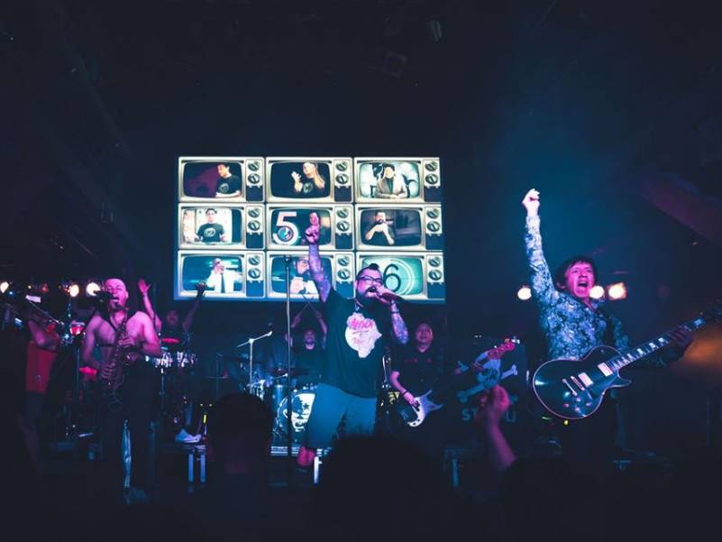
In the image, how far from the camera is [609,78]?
27.9 feet

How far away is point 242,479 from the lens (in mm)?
2783

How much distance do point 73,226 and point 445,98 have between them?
21.5ft

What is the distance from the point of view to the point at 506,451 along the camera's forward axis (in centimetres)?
269

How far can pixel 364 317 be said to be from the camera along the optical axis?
282 inches

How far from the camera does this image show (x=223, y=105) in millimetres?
11890

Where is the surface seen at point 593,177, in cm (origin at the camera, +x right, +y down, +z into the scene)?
(329, -133, 995)

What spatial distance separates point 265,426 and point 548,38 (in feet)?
24.2

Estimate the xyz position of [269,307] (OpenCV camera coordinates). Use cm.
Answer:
(-159, 64, 1230)

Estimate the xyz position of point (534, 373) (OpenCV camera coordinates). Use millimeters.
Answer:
(1384, 817, 5603)

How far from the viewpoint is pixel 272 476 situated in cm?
863

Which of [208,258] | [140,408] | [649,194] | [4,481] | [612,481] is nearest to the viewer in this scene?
[4,481]

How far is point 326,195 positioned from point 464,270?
12.1 ft

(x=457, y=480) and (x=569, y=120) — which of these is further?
(x=569, y=120)

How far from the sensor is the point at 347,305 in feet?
23.2

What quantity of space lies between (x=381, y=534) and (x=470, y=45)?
899cm

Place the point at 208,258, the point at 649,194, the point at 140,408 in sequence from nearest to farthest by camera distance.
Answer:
the point at 140,408 < the point at 649,194 < the point at 208,258

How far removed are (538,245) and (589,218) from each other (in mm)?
5774

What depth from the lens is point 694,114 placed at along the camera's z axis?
289 inches

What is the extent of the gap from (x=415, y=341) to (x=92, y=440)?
4.53 metres

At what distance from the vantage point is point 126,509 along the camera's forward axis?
5.06 feet

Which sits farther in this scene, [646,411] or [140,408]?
[646,411]

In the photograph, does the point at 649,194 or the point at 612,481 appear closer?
the point at 612,481
